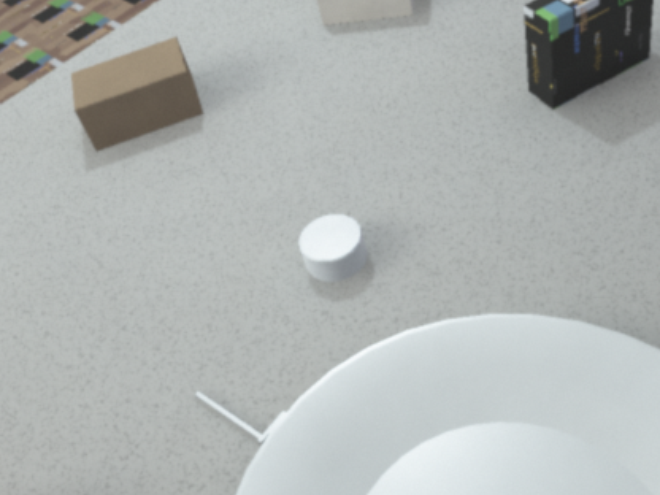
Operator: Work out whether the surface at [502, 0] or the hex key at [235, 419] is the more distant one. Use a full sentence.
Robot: Of the surface at [502, 0] and the hex key at [235, 419], the one sitting further away is the surface at [502, 0].
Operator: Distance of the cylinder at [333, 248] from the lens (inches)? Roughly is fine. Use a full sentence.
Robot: The cylinder at [333, 248] appears at a camera distance of 19 inches.
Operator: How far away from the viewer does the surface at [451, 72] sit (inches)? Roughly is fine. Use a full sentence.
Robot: The distance from the camera to the surface at [451, 72] comes out to 24 inches.
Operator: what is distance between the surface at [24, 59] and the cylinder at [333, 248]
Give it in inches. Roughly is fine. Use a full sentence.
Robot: The estimated distance from the cylinder at [333, 248] to the surface at [24, 59] is 95 inches.
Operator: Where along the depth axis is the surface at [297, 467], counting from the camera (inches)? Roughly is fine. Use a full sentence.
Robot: The picture puts the surface at [297, 467] at a depth of 16 inches.
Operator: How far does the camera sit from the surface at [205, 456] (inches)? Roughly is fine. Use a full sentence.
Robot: The scene depth at the surface at [205, 456] is 17 inches.
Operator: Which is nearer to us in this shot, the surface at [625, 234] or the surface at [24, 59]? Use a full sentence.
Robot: Comparing the surface at [625, 234] and the surface at [24, 59], the smaller distance from the camera belongs to the surface at [625, 234].
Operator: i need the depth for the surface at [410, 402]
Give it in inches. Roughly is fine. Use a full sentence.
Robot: The surface at [410, 402] appears at a camera distance of 17 inches.
